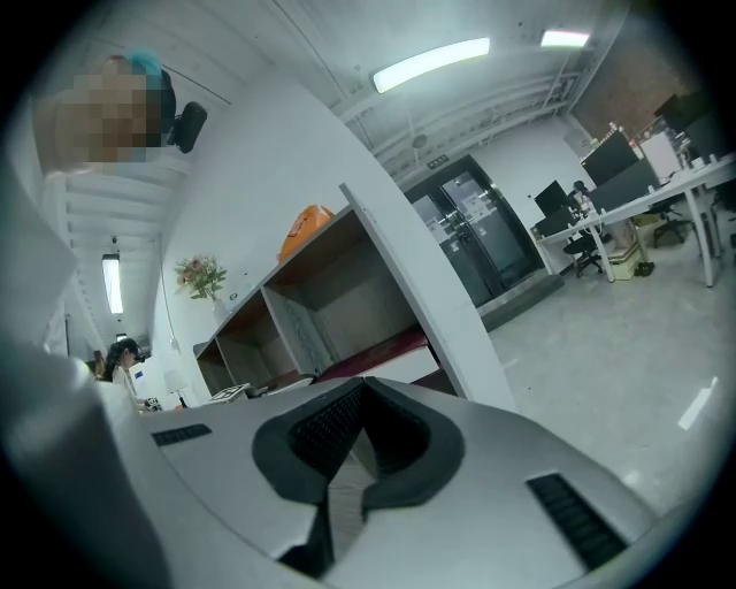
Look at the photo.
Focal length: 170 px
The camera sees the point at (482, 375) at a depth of 12 inches.
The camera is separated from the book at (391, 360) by 9 inches.
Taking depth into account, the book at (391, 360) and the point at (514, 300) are 123 inches apart.
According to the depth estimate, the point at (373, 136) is 63 inches from the camera.
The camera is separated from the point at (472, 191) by 99 inches.
